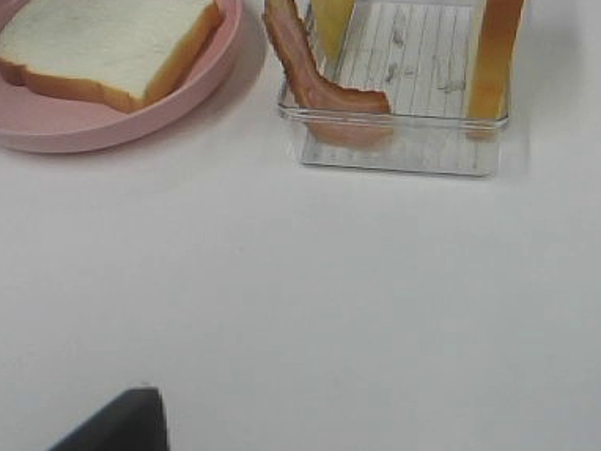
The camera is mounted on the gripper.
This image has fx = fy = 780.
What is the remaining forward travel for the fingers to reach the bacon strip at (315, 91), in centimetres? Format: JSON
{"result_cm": 35.8}
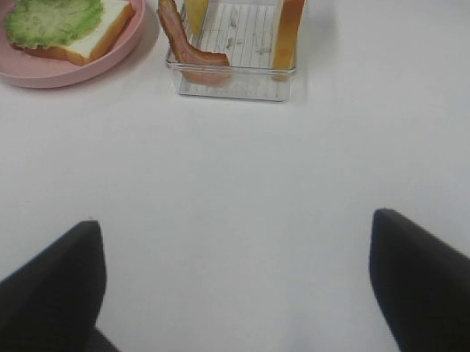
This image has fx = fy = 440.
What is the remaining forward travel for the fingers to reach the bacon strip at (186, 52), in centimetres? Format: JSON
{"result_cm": 35.8}
